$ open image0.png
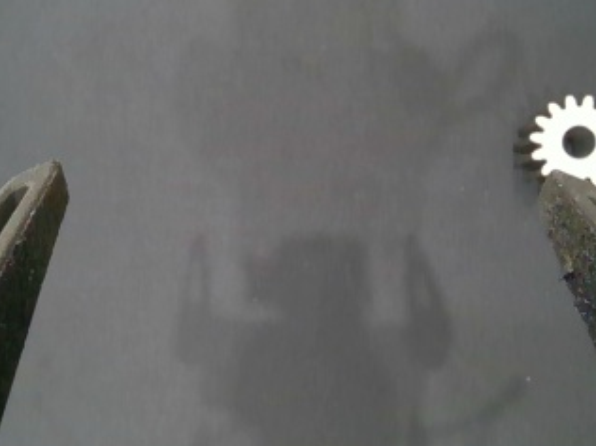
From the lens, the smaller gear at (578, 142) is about 293 mm away.
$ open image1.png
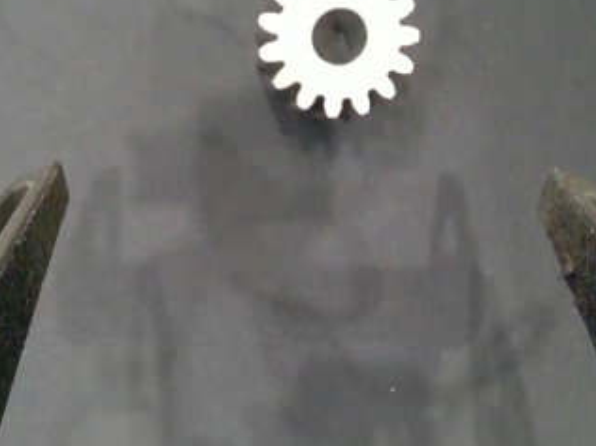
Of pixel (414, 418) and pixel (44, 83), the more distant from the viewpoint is pixel (414, 418).
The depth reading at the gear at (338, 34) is 176 mm.
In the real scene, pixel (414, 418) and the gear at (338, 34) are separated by 125 mm, point to point.
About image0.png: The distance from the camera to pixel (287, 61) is 311 mm.
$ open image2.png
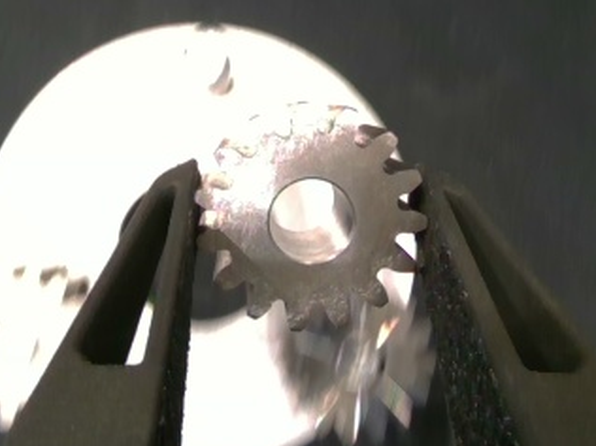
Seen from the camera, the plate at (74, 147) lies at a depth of 177 mm.
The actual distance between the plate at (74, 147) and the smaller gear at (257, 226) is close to 94 mm.
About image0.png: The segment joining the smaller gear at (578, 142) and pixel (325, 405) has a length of 175 mm.
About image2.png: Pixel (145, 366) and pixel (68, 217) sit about 114 mm from each other.
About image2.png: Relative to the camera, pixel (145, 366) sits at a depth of 76 mm.
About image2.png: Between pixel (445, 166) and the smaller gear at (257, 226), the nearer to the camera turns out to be the smaller gear at (257, 226).
